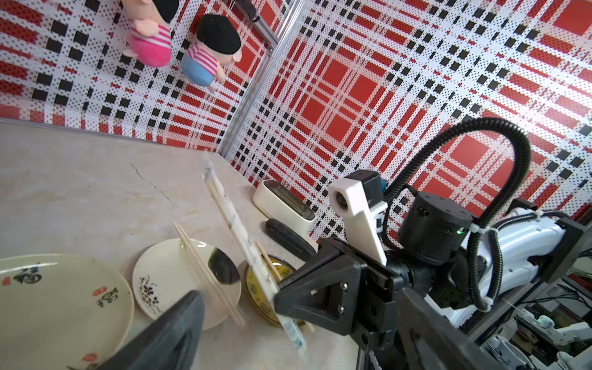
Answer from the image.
[request] Aligning with the white plate seen at [66, 301]. Lateral correction? Vertical correction, in mm?
[reply] left: 241 millimeters, down: 112 millimeters
[request] What's the approach-axis offset to the white plate seen at [66, 301] from the fingertips, in mm?
[reply] 78 millimeters
